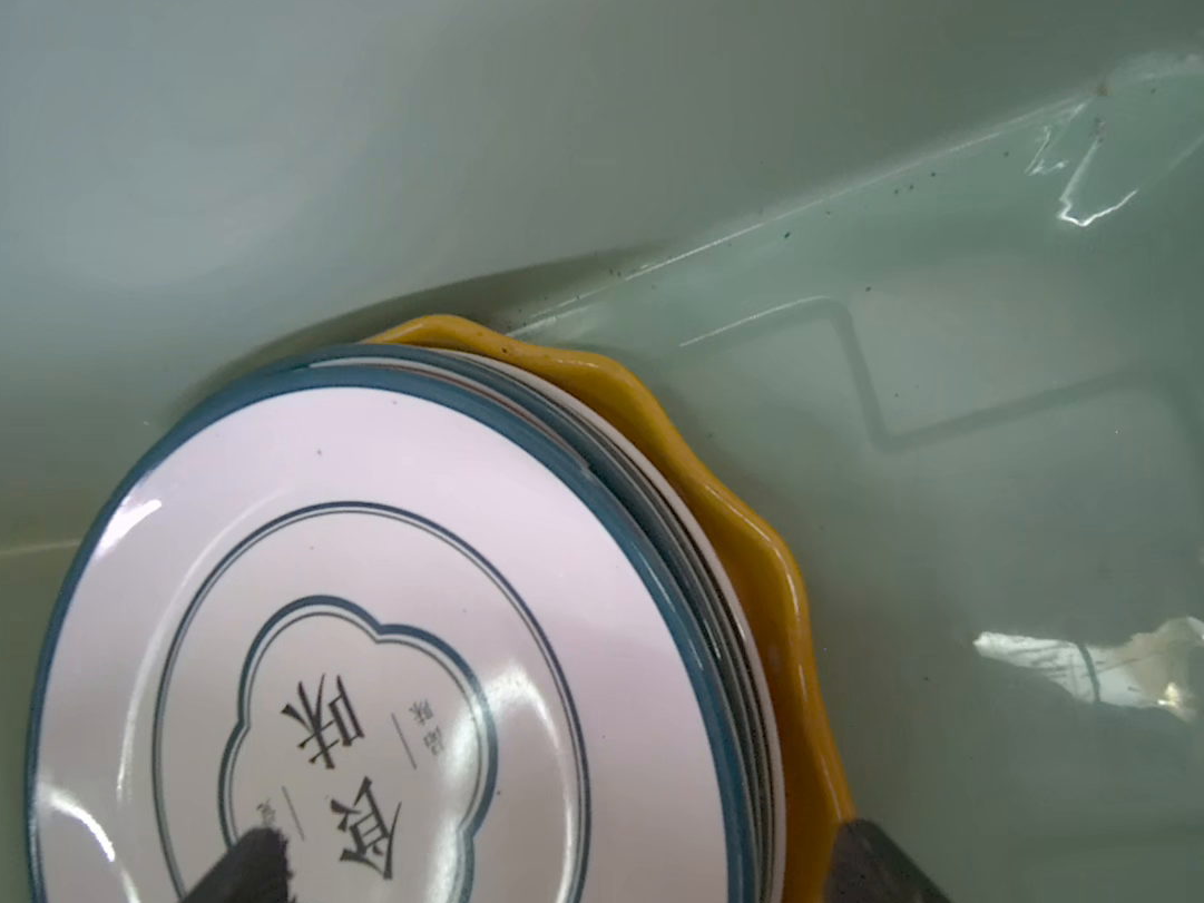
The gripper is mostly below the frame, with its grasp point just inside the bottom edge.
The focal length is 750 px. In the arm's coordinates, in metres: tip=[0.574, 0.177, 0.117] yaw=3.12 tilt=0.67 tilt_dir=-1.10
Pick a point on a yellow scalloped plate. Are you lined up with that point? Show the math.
Yellow scalloped plate: at (599, 383)
Where the gripper would land if lowered straight down: (640, 754)
Gap right in the picture ≈ -0.012 m
Gap up in the picture ≈ 0.070 m
Picture right, in the arm's axes = (cos(yaw), sin(yaw)) = (cos(3.12), sin(3.12)) = (-1.000, 0.022)
Picture up, in the arm's axes = (-sin(yaw), cos(yaw)) = (-0.022, -1.000)
Move = gap right × picture right + gap up × picture up = -0.012 × (-1.000, 0.022) + 0.070 × (-0.022, -1.000) = (0.010, -0.070) m
Goal = tip + move = (0.574, 0.177) + (0.010, -0.070) = (0.584, 0.107) m
Length of the move = √(0.010² + (-0.070)²) = 0.071 m
Lined up (within 0.02 m)? 0.071 ≥ 0.02, so no
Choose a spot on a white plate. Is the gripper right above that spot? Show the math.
White plate: at (355, 528)
Where the gripper would land if lowered straight down: (640, 754)
Gap right in the picture ≈ -0.065 m
Gap up in the picture ≈ 0.040 m
Picture right, in the arm's axes = (cos(yaw), sin(yaw)) = (cos(3.12), sin(3.12)) = (-1.000, 0.022)
Picture up, in the arm's axes = (-sin(yaw), cos(yaw)) = (-0.022, -1.000)
Move = gap right × picture right + gap up × picture up = -0.065 × (-1.000, 0.022) + 0.040 × (-0.022, -1.000) = (0.064, -0.041) m
Goal = tip + move = (0.574, 0.177) + (0.064, -0.041) = (0.638, 0.136) m
Length of the move = √(0.064² + (-0.041)²) = 0.076 m
Lined up (within 0.02 m)? 0.076 ≥ 0.02, so no
